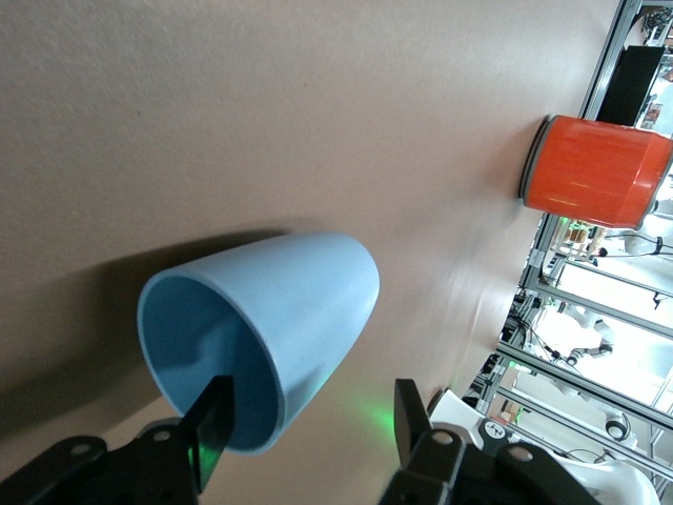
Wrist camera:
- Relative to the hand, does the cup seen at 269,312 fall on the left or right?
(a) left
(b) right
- a
